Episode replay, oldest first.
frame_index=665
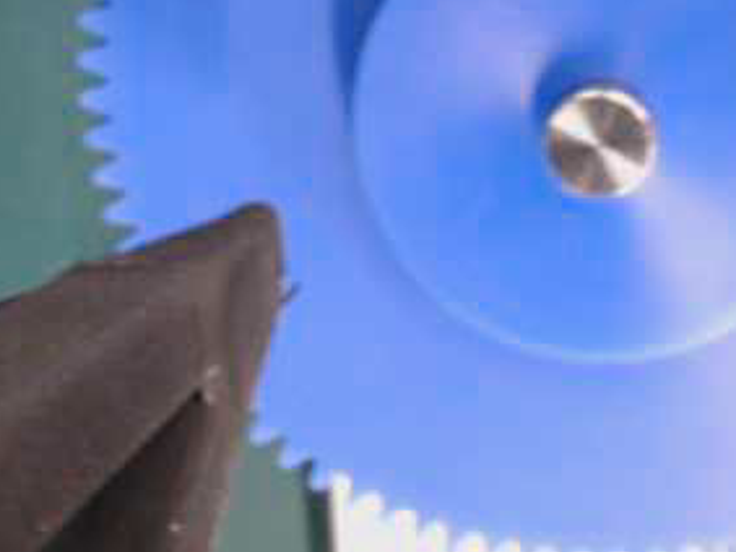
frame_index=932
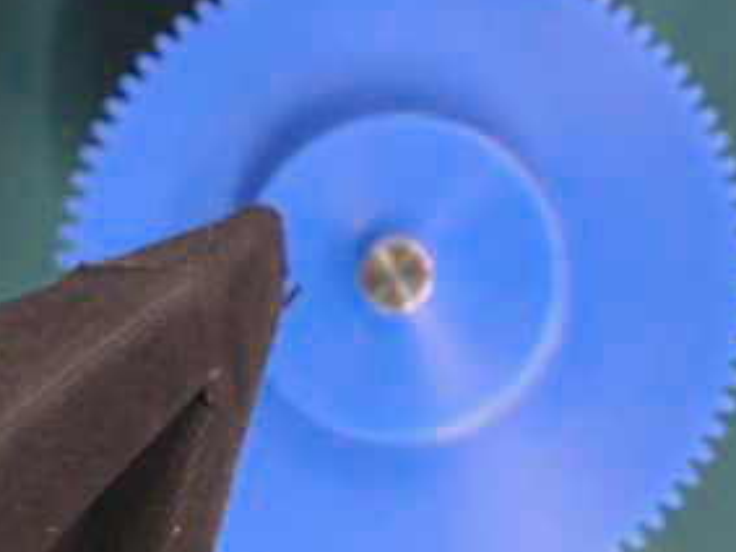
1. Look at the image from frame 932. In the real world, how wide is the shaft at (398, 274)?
1.1 cm.
